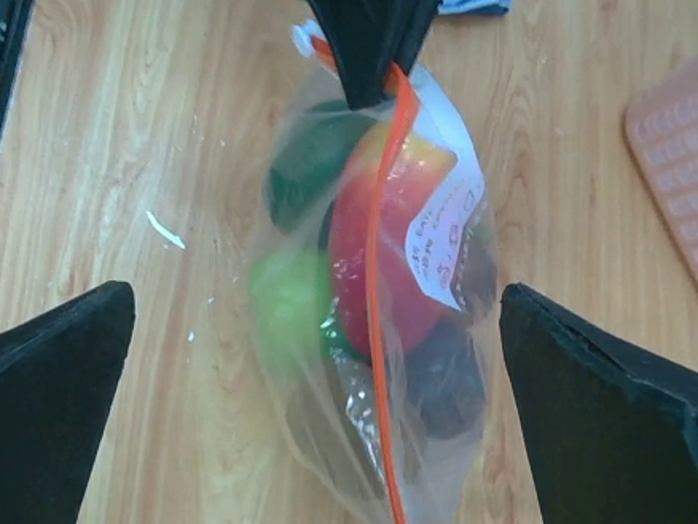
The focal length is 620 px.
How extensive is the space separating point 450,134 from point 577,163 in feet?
1.008

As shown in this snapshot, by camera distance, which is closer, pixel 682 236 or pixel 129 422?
pixel 129 422

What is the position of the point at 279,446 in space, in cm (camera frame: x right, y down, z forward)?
(-4.5, 12.0, 41.2)

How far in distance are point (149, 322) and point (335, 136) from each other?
208mm

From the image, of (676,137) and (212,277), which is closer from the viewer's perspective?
(212,277)

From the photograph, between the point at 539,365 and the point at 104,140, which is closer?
the point at 539,365

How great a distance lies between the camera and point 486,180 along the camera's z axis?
48.7 centimetres

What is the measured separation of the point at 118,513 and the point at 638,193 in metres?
0.463

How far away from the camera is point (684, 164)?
47.5 centimetres

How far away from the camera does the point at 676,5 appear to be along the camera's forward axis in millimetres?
575

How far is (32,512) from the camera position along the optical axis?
10.5 cm

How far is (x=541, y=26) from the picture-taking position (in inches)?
20.68

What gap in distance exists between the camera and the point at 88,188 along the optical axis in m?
0.399

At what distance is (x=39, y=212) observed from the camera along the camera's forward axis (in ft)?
1.275

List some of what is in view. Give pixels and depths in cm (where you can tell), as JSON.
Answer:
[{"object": "light green fruit", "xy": [290, 295]}, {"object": "fake food", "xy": [356, 271]}, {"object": "zip-top bag", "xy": [378, 319]}, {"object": "red apple", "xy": [386, 231], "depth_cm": 23.6}]

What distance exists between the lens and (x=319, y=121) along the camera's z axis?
269mm

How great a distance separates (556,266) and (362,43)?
1.053 feet

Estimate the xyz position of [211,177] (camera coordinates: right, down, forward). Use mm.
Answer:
(-95, -59, 424)
